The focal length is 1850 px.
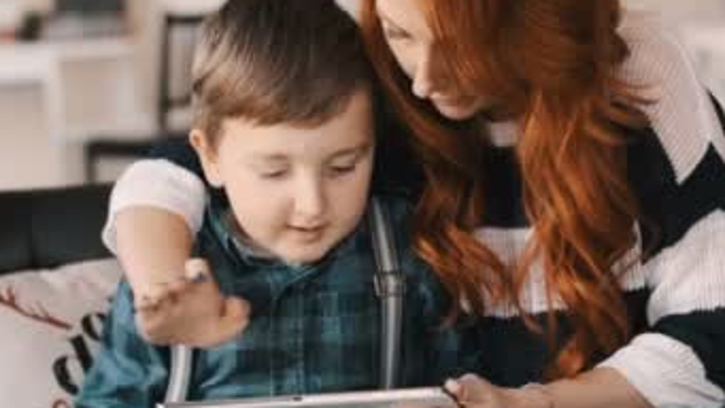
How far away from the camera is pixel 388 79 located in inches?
74.3

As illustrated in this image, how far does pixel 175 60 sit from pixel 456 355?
6.66 m

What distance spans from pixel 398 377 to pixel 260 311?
0.52 ft

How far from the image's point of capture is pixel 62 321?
2292mm

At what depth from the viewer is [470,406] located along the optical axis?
1595 mm

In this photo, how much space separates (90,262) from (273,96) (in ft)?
2.24

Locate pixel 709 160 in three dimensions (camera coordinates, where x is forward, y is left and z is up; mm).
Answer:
(1844, -347, 44)

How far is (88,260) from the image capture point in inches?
95.5

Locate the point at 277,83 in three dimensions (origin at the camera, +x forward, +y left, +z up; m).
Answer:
(1.81, 0.08, 0.12)

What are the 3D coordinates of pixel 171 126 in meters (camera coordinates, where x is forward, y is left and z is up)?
(7.63, 0.79, 0.32)

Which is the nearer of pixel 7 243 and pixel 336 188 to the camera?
pixel 336 188

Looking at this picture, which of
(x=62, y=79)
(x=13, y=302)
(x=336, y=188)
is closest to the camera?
(x=336, y=188)

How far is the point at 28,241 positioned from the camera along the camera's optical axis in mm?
2429

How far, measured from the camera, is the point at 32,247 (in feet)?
7.96

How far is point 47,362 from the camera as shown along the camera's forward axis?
7.39 ft

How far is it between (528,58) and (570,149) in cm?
10

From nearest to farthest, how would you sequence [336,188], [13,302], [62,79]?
[336,188] < [13,302] < [62,79]

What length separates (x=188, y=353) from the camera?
1899 millimetres

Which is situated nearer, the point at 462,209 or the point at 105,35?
the point at 462,209

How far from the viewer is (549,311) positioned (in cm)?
190

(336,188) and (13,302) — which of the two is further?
(13,302)

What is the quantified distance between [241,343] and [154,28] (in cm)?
731

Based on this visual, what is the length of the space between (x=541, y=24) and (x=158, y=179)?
0.45 metres
